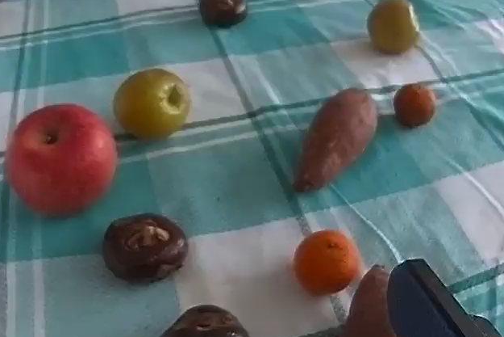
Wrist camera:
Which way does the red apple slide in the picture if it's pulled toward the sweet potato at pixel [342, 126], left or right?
Right
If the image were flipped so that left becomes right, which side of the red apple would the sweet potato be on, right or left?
Left
